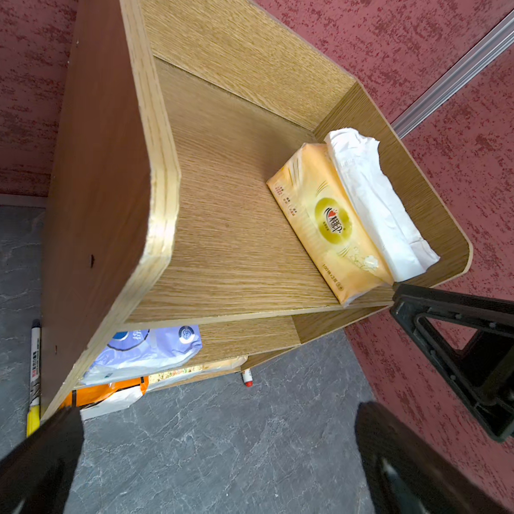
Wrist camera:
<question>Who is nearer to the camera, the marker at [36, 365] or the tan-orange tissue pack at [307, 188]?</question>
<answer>tan-orange tissue pack</answer>
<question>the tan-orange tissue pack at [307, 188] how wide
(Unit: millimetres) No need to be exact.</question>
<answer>50</answer>
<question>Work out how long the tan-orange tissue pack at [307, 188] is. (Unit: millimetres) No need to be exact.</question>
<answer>127</answer>
